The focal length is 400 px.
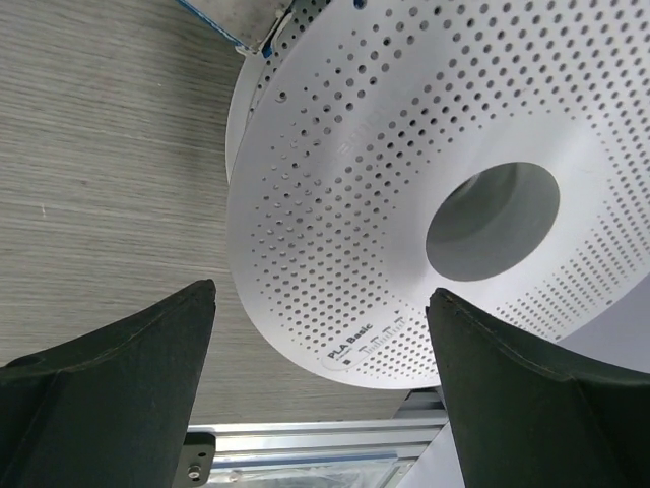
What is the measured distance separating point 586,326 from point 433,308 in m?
0.164

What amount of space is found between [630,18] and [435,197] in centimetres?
7.3

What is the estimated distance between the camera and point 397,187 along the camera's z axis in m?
0.130

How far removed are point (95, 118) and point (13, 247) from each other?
0.262 ft

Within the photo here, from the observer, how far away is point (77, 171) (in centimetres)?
17.2

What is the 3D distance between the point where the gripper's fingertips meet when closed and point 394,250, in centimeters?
3.2

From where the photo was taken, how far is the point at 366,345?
17.5cm

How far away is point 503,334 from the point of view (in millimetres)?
94

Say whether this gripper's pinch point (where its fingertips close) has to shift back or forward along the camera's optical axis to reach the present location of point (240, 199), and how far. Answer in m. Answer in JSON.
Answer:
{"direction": "back", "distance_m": 0.029}

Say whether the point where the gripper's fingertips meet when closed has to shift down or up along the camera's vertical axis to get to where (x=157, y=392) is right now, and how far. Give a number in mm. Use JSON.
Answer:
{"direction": "down", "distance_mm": 20}

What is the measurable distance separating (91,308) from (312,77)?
0.186 m

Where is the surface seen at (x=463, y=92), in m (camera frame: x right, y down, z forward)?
(0.040, -0.044, 0.115)

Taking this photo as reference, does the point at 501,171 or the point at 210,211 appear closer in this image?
the point at 501,171

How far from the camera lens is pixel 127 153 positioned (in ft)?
0.563

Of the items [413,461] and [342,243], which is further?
[413,461]

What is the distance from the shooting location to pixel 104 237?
193 mm

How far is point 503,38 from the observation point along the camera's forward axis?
0.354 feet

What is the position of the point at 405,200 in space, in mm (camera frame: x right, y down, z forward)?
(27, -14, 134)

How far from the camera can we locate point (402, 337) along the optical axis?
0.176m

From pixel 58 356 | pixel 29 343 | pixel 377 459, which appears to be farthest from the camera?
pixel 377 459

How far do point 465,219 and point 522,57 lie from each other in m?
0.077

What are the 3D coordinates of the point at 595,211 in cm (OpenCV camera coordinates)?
(10.6, -1.2, 15.5)

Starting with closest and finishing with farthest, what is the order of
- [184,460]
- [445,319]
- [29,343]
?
[445,319] < [29,343] < [184,460]

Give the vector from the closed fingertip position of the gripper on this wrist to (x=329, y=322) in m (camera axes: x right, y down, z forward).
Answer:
(0.004, 0.014, 0.012)

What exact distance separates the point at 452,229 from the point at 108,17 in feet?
0.515

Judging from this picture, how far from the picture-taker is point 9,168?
16.5 cm
